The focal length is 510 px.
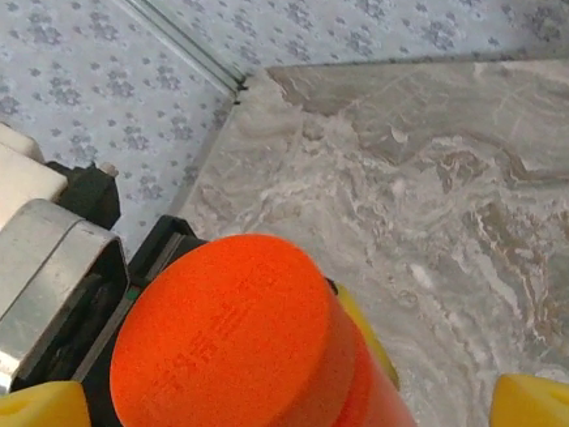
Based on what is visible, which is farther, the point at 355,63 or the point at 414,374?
the point at 355,63

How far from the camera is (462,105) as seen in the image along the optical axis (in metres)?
0.559

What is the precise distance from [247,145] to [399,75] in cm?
25.7

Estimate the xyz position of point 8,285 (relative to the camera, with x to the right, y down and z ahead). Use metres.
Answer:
(-0.060, 0.015, 0.109)

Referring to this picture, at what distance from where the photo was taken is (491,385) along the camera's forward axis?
0.416 m

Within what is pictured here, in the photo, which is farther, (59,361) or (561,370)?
(561,370)

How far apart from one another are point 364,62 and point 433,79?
0.124 m

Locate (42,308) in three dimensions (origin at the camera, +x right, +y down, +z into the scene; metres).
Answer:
(-0.052, 0.020, 0.108)

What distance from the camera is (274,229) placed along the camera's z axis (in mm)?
661

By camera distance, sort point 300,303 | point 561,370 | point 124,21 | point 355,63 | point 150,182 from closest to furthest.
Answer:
point 300,303
point 561,370
point 355,63
point 124,21
point 150,182

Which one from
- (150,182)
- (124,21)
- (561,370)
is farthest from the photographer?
(150,182)

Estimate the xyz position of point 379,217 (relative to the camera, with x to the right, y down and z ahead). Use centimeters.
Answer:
(10.4, 0.4, 56.4)

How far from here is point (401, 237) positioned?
53.5cm

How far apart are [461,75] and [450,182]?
14.0 centimetres

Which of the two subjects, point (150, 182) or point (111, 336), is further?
point (150, 182)

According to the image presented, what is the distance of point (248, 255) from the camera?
11.3 centimetres

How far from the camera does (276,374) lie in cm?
9.2

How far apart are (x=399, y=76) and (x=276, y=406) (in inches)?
23.86

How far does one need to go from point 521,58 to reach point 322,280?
21.53 inches

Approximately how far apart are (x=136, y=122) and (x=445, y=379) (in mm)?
612

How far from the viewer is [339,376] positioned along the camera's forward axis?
0.097 m

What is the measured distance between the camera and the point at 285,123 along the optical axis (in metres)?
0.747

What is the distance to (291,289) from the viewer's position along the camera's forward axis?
10.4 cm
